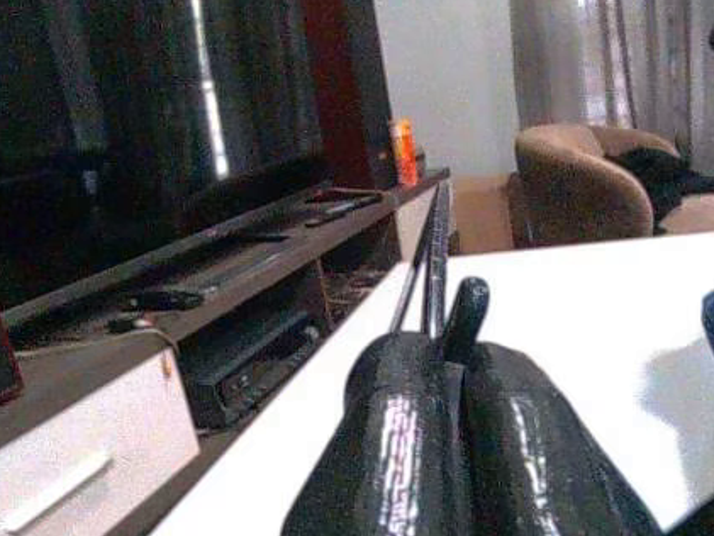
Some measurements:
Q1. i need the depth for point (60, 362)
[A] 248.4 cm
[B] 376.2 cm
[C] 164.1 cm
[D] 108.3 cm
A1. [D]

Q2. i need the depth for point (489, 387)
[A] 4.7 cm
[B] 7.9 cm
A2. [B]

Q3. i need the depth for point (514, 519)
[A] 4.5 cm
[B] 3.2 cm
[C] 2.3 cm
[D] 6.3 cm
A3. [D]

